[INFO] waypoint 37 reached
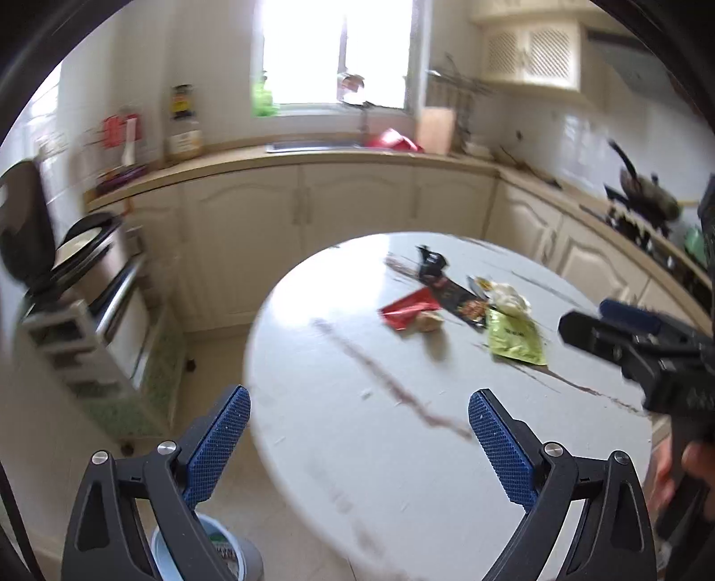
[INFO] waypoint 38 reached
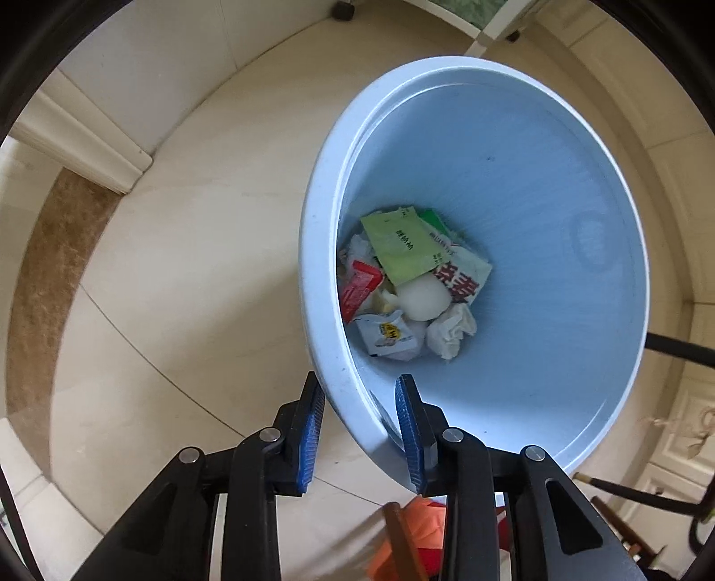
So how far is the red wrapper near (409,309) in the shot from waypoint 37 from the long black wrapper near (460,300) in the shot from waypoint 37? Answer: The distance separating the red wrapper near (409,309) in the shot from waypoint 37 and the long black wrapper near (460,300) in the shot from waypoint 37 is roughly 91 millimetres.
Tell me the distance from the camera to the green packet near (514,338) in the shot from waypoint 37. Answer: From where the picture was taken, the green packet near (514,338) in the shot from waypoint 37 is about 350 millimetres away.
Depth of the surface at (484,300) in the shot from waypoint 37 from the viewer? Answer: The camera is separated from the surface at (484,300) in the shot from waypoint 37 by 424 millimetres.
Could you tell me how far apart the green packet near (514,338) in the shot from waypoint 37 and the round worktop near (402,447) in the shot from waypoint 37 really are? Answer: A string stretched from the green packet near (514,338) in the shot from waypoint 37 to the round worktop near (402,447) in the shot from waypoint 37 would measure 219 millimetres.
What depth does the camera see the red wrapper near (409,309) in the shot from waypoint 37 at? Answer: By my estimate, the red wrapper near (409,309) in the shot from waypoint 37 is 395 millimetres from the camera.
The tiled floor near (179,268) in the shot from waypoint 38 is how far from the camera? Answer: In camera coordinates, the tiled floor near (179,268) in the shot from waypoint 38 has a depth of 361 millimetres.
